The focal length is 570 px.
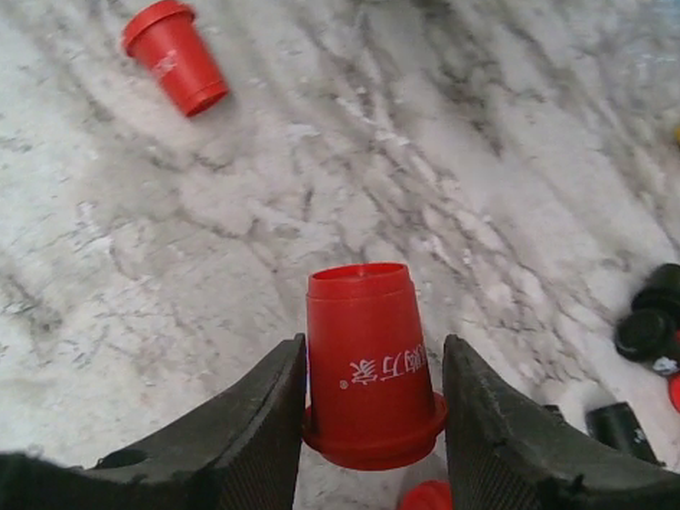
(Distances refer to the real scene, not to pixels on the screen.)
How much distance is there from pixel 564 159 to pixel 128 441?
0.31 m

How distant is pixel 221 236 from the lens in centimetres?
26.4

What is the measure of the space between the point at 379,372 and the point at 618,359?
27.6 centimetres

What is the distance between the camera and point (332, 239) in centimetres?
28.7

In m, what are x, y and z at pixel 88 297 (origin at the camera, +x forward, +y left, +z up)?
(0.234, 0.100, -0.017)

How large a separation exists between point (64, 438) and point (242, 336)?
0.257 feet

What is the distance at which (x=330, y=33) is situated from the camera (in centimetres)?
32.9

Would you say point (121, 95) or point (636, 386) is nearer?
point (121, 95)

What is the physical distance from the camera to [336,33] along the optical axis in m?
0.33

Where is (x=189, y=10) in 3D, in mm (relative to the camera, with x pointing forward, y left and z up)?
(259, 66, 107)

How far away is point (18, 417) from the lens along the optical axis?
21.1 cm

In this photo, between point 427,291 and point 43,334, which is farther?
point 427,291

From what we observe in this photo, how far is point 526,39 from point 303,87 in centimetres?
18.9

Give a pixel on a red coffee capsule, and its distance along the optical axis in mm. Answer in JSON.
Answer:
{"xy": [363, 359], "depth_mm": 125}

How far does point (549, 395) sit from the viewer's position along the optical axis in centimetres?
31.1

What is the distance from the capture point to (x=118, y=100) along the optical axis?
266mm

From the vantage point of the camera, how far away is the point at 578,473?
62 millimetres

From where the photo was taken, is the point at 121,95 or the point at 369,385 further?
the point at 121,95
